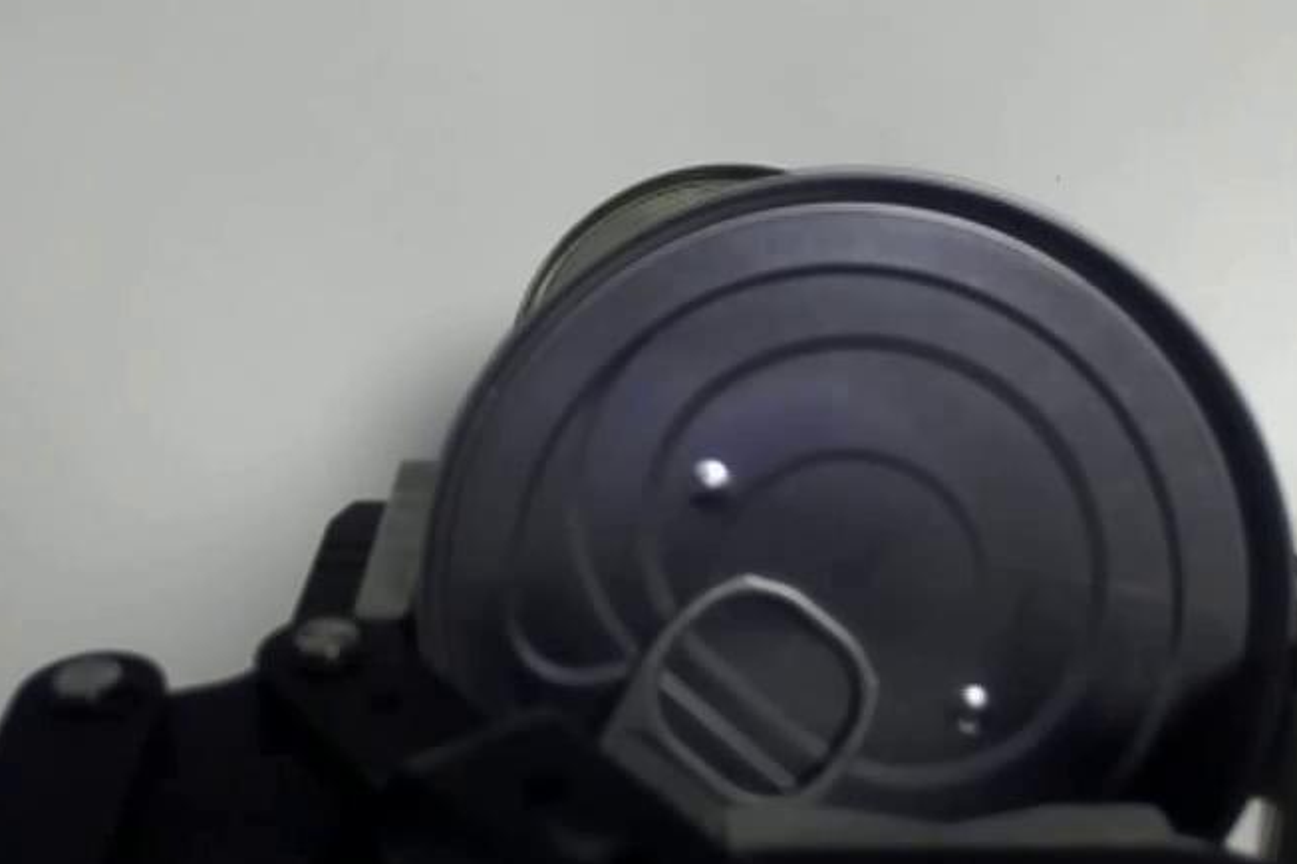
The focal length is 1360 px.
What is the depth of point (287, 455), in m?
0.35
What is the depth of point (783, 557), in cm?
13.8
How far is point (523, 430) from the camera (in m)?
0.14
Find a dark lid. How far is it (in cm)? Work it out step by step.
Pixel: (861, 418)
Edges: (446, 458), (1283, 527)
Apparent size = √((1283 − 446)² + (527 − 458)²) = 840 px
Physical size ≈ 8.2 cm
Distance from the camera = focal length × physical size / apparent size = 1360 × 8.2 / 840 = 13.3 cm
